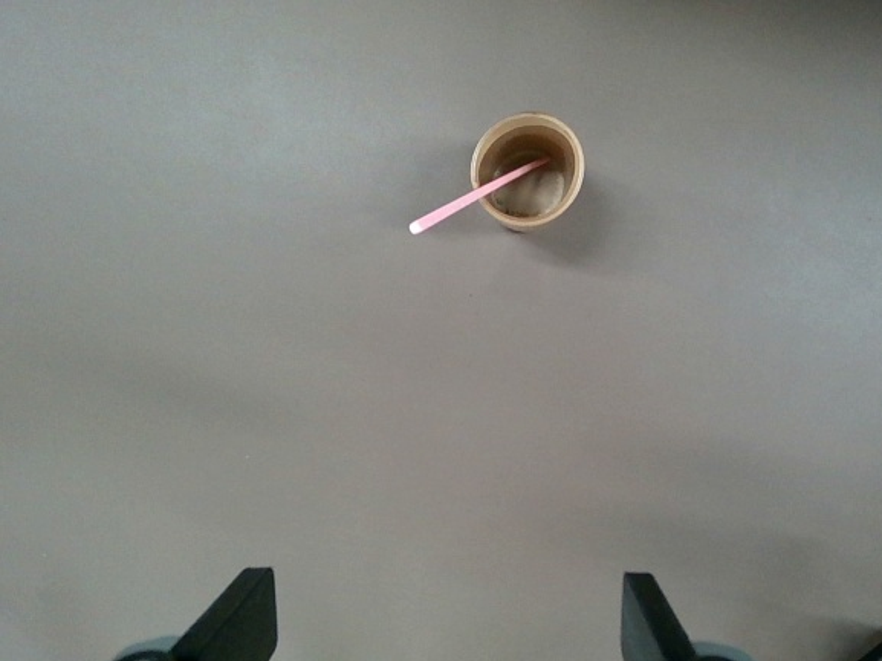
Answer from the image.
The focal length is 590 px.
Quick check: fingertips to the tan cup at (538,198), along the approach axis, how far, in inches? 15.7 inches
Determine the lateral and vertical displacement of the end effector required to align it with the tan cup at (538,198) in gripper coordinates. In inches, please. right 2.2 inches, up 6.7 inches
